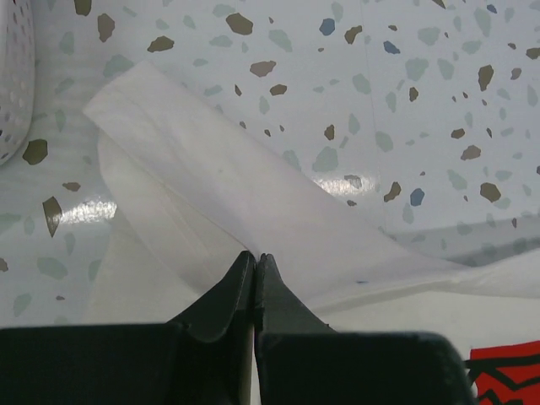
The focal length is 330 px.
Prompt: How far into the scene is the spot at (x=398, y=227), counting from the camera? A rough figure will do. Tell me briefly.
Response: The camera is 27 cm from the spot at (x=398, y=227).

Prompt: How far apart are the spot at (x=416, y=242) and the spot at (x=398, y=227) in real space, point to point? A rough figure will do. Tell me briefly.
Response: Approximately 2 cm.

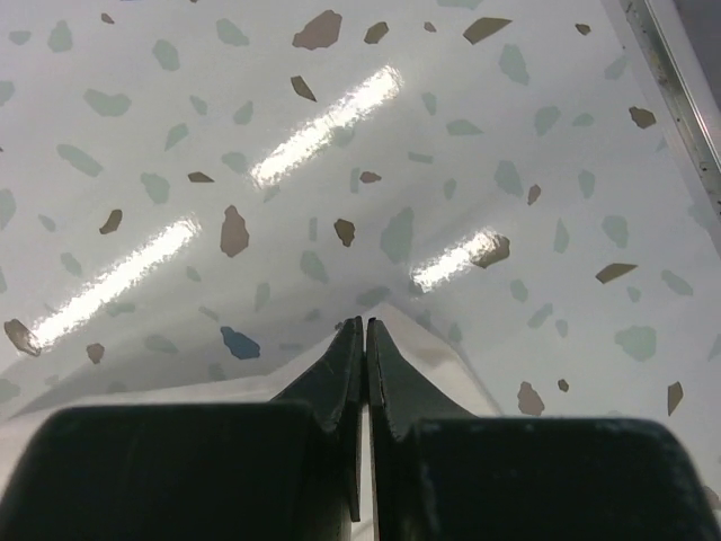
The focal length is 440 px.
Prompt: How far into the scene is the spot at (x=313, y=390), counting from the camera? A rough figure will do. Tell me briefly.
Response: The camera is 9 cm from the spot at (x=313, y=390).

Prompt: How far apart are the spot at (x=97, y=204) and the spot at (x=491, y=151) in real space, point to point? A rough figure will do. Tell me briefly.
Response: Approximately 17 cm.

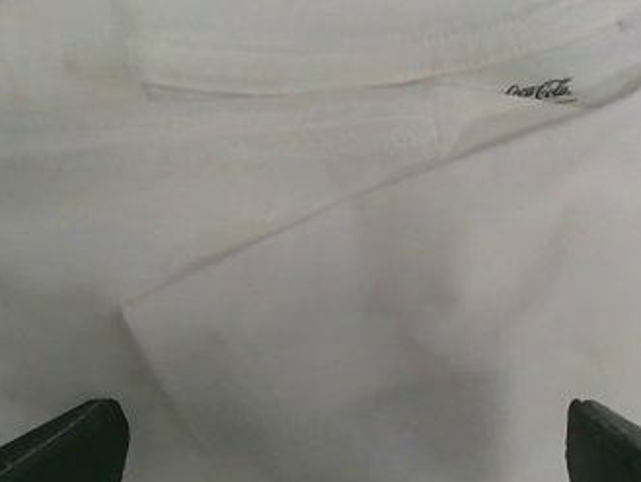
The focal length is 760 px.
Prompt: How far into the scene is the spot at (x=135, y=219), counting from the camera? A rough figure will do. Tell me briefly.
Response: The camera is 16 cm from the spot at (x=135, y=219).

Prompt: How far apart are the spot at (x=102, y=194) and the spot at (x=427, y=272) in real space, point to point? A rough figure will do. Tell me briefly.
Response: Approximately 7 cm.

